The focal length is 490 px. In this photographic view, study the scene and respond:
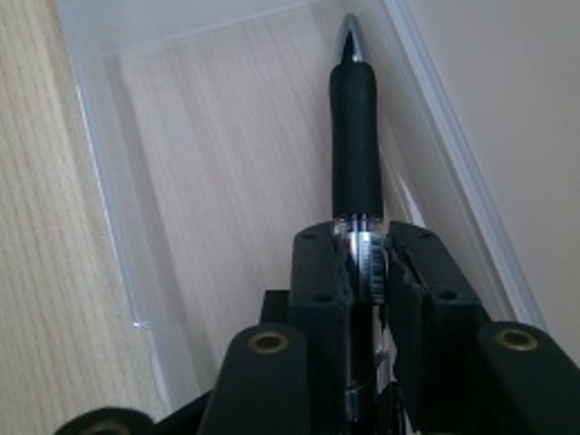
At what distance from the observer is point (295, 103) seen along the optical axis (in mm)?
127

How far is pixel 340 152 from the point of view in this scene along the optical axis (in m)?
0.10

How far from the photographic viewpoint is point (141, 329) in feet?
0.37

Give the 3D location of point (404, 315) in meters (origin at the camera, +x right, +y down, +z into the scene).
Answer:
(0.020, 0.017, 0.081)

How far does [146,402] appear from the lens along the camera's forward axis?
0.11 meters

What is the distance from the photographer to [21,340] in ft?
0.37

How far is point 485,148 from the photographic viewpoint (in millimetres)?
124

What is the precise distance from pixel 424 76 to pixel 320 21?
0.03m

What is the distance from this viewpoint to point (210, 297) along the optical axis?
115 mm

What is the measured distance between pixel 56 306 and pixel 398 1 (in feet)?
0.39

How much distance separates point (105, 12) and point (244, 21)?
0.04m

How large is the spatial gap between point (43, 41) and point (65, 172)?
0.126 ft

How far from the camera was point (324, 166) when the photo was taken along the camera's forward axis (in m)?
0.11

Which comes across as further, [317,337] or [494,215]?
[494,215]

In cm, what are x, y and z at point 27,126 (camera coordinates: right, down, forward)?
(-6.6, -2.3, 12.7)

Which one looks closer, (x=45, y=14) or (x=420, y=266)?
(x=420, y=266)

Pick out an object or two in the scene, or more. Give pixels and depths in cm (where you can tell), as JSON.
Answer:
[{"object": "black pen", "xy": [353, 137], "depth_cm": 9.6}, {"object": "clear plastic tray", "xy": [99, 128]}]

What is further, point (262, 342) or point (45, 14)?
point (45, 14)
